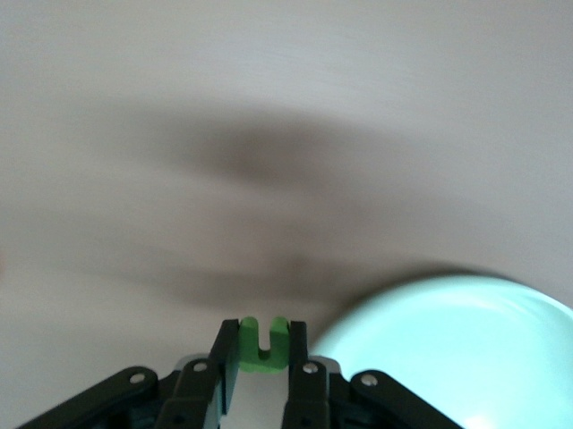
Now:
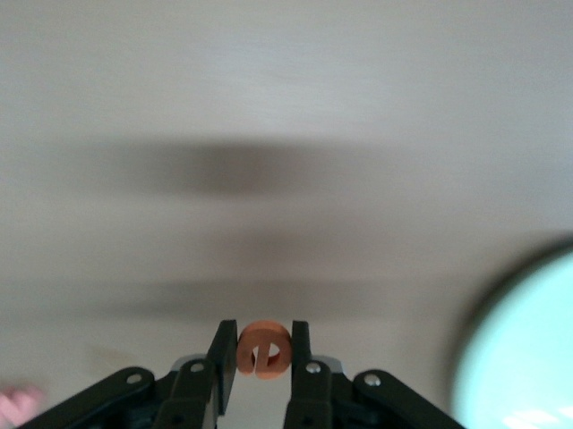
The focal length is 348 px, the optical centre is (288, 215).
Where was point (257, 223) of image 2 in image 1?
[112, 187]
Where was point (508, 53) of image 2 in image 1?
[378, 64]
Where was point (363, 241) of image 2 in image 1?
[215, 224]
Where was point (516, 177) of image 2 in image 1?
[372, 190]
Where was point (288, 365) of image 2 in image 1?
on the gripper
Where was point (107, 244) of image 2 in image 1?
out of view
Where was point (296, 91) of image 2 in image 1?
[160, 63]
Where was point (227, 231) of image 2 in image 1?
[83, 189]
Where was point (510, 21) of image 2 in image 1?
[383, 32]
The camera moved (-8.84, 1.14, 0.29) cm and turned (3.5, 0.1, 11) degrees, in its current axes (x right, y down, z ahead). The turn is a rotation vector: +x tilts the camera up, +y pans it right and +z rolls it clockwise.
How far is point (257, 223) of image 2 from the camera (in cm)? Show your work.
In image 1: (112, 187)
Lens distortion: small
Corrected for the turn = (112, 187) rotated by (-3.5, -0.1, -11) degrees = (111, 242)
Disparity in x = 111 - 257 = -146 px
Pixels from centre = 111 - 288 = -177 px
Depth = (focal length * move right - pixels from centre * move ahead) / disparity = (348 * (-8.84) - (-177) * 0.29) / (-146) = (-3076.32 - (-51.33)) / (-146) = -3024.99 / (-146) = 20.7 cm
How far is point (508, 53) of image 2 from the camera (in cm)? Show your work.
In image 1: (378, 64)
Lens distortion: small
Corrected for the turn = (378, 64) rotated by (-3.5, -0.1, -11) degrees = (347, 75)
Disparity in x = 347 - 508 = -161 px
Pixels from centre = 347 - 288 = 59 px
Depth = (focal length * move right - pixels from centre * move ahead) / disparity = (348 * (-8.84) - 59 * 0.29) / (-161) = (-3076.32 - 17.11) / (-161) = -3093.43 / (-161) = 19.2 cm
